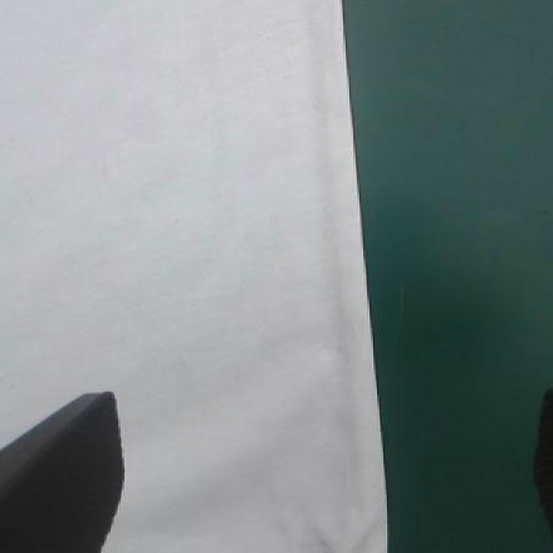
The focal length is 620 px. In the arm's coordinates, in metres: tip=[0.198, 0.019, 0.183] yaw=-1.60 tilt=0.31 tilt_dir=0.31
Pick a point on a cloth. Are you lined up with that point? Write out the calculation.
Cloth: at (138, 229)
Spot straight below the gripper: (352, 341)
Offset right in the image ≈ -0.081 m
Offset up in the image ≈ 0.040 m
Image right, in the arm's axes = (cos(yaw), sin(yaw)) = (cos(-1.60), sin(-1.60)) = (-0.029, -1.000)
Image up, in the arm's axes = (-sin(yaw), cos(yaw)) = (1.000, -0.029)
Move = offset right × image right + offset up × image up = -0.081 × (-0.029, -1.000) + 0.040 × (1.000, -0.029) = (0.042, 0.080) m
Goal = tip + move = (0.198, 0.019) + (0.042, 0.080) = (0.240, 0.099) m
Length of the move = √(0.042² + 0.080²) = 0.090 m
Lined up (within 0.02 m)? 0.090 ≥ 0.02, so no
